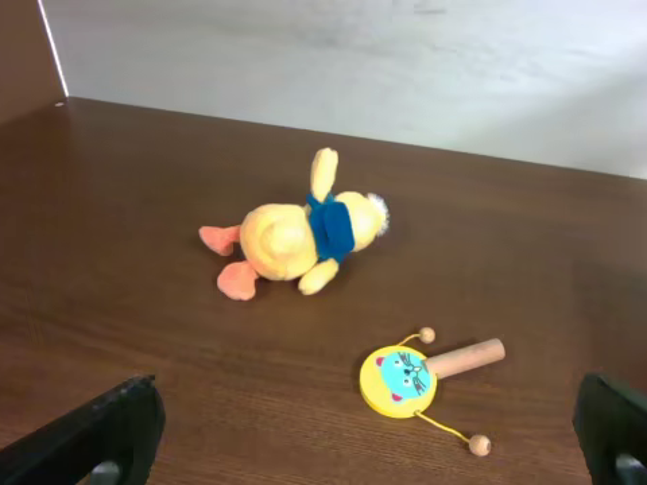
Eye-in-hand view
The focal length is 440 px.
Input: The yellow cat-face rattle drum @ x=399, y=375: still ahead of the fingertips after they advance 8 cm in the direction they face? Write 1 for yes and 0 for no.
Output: 1
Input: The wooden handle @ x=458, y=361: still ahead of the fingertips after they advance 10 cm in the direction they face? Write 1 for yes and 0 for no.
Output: 1
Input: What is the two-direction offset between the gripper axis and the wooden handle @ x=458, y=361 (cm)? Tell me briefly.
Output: Go 5.9 cm to the right and 12.9 cm down.
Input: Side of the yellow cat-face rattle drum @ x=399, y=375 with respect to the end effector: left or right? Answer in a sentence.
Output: The yellow cat-face rattle drum @ x=399, y=375 lies to the gripper's right.
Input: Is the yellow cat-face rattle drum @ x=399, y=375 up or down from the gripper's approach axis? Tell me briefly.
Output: The gripper should go down.
